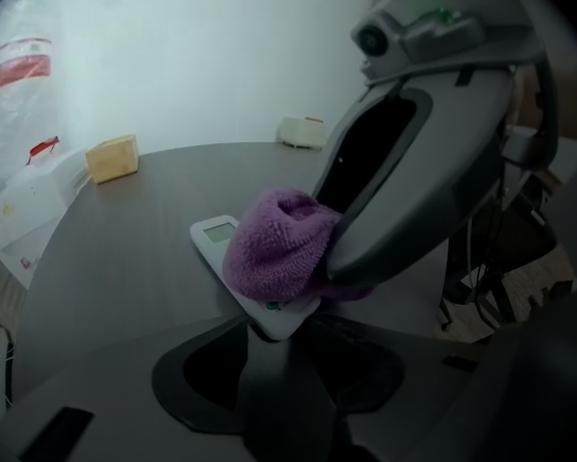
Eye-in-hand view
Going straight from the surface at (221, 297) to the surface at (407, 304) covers 17.3 cm.
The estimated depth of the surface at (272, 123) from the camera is 69.3 cm.
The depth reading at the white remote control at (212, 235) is 14.6 cm.
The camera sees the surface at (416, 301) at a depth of 13.4 cm.
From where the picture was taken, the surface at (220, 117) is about 53.2 cm away.
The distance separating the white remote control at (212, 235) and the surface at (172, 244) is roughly 4.7 cm.
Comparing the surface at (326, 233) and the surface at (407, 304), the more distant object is the surface at (407, 304).
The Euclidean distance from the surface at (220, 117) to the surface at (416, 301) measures 77.4 cm.
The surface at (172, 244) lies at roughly 14.0 cm from the camera.
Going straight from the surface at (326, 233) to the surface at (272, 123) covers 81.8 cm.
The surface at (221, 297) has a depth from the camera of 11.0 cm.
